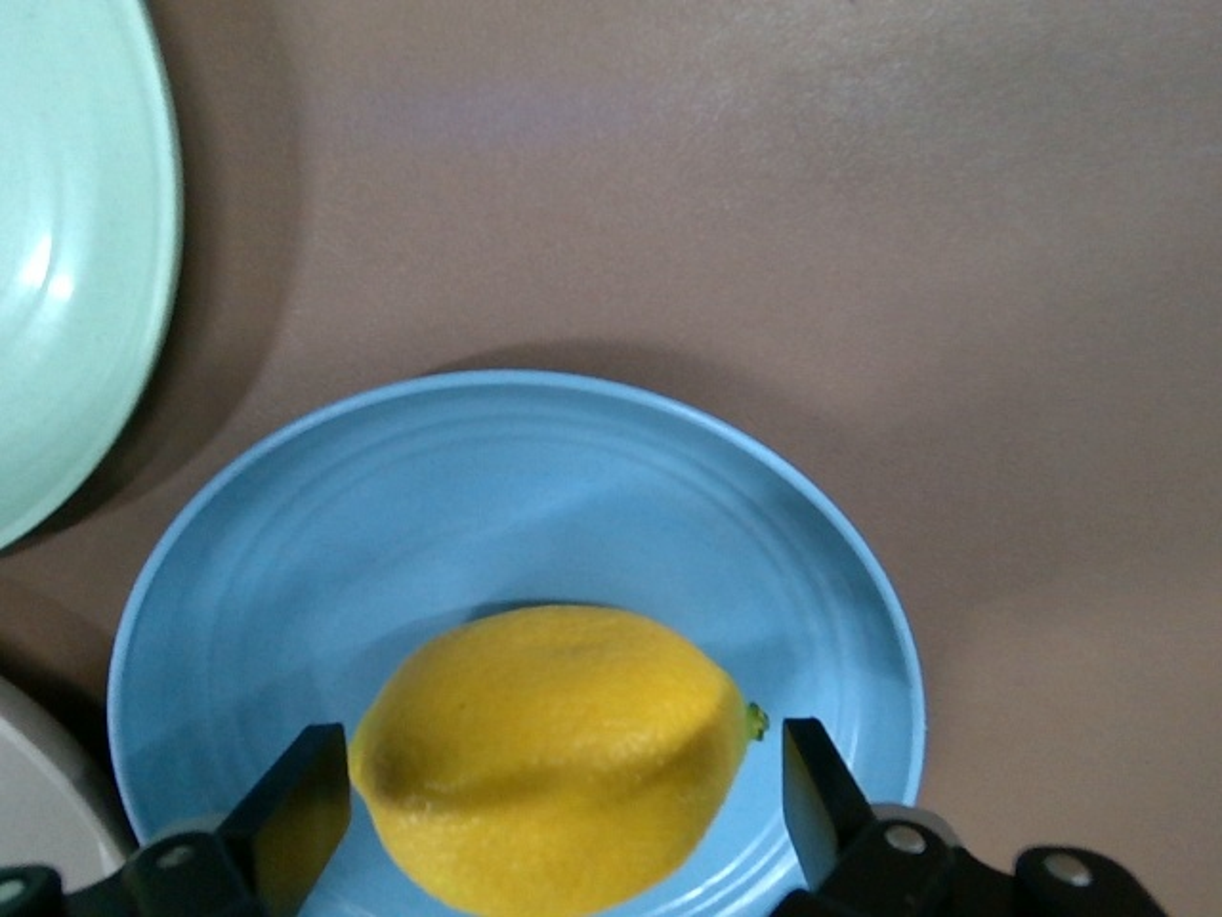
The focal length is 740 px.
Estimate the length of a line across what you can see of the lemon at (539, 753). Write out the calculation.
Real size ≈ 7.1 cm
Endpoints: (409, 659), (684, 859)
Apparent size = √((684 - 409)² + (859 - 659)²) = 340 px
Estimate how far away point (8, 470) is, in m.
0.164
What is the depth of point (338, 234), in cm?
16.6
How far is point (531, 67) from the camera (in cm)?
15.7
